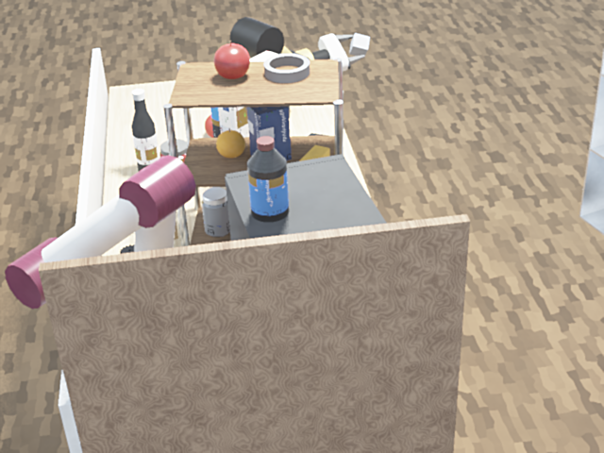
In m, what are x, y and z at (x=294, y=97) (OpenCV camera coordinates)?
(-0.014, -0.263, 1.939)

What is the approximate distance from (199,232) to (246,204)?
0.479 metres

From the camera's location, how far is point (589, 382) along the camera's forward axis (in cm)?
264.1

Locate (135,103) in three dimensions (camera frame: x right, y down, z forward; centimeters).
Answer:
(-41.2, -30.5, 234.9)

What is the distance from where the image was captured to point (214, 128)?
7.863 ft

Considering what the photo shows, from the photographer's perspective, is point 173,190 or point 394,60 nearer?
point 173,190

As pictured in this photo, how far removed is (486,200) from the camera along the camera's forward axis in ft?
11.267

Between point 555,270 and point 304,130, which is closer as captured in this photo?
point 304,130

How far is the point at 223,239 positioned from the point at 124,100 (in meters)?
0.832

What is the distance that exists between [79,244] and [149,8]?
12.201ft

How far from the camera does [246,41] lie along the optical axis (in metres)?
2.515

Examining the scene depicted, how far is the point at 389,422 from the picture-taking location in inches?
68.20

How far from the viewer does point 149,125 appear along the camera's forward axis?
7.796ft

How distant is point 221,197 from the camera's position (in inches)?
84.53

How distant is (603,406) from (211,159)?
127.7 cm

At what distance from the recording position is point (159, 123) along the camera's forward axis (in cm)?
270.0

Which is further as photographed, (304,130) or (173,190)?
(304,130)
